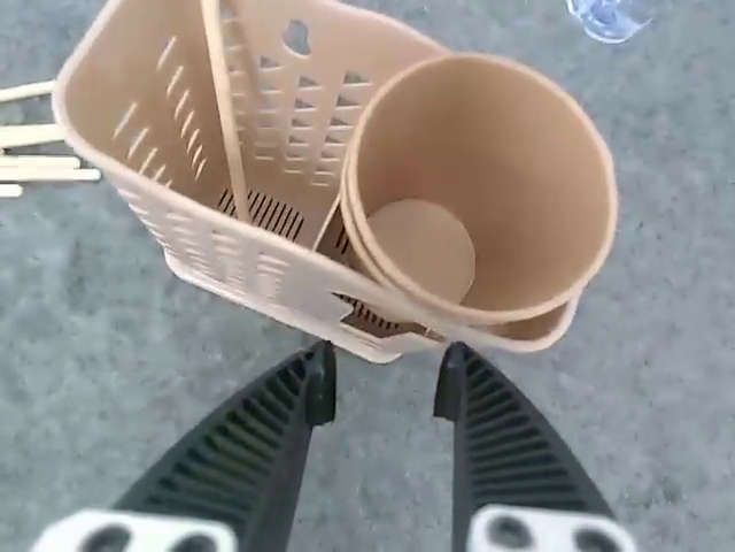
Of point x=655, y=300 and point x=366, y=112, which has the smaller depth? Return JSON.
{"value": "point x=366, y=112"}
I need to know which is nearer the camera, point x=93, y=408 or point x=393, y=178. Return JSON.
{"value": "point x=393, y=178"}
How far from point x=655, y=300 is point x=393, y=178, in m? Return JSON.
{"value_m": 0.237}
In terms of distance from the camera, does point x=134, y=518 exceed point x=70, y=48? Return JSON.
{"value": false}
